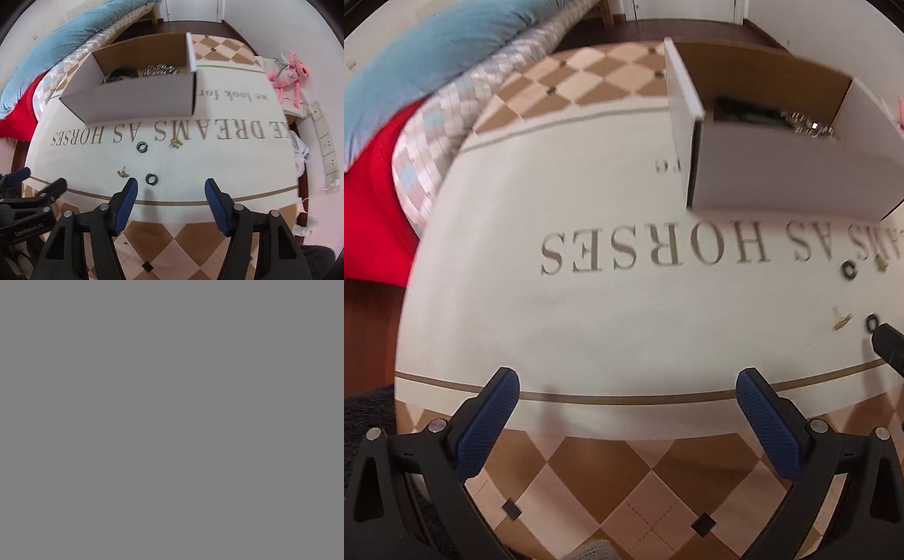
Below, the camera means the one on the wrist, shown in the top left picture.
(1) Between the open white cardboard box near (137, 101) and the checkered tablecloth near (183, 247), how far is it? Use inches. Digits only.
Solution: 6.8
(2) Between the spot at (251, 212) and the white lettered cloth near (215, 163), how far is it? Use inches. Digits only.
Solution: 3.1
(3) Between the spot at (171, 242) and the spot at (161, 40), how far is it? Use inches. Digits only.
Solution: 11.0
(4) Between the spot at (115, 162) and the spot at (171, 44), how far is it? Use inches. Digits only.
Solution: 7.9
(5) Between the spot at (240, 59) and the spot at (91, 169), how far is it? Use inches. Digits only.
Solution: 13.8
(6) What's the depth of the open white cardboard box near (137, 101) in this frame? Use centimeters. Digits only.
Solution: 14.5
